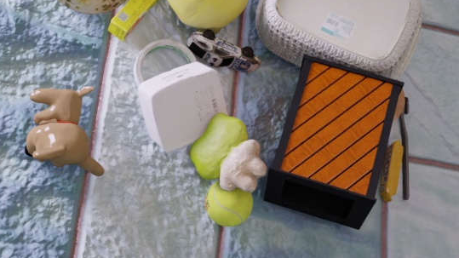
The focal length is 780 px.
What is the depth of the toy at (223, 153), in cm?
103.8
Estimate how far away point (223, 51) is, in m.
1.135
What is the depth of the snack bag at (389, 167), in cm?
117.6
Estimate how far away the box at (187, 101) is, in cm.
109.9
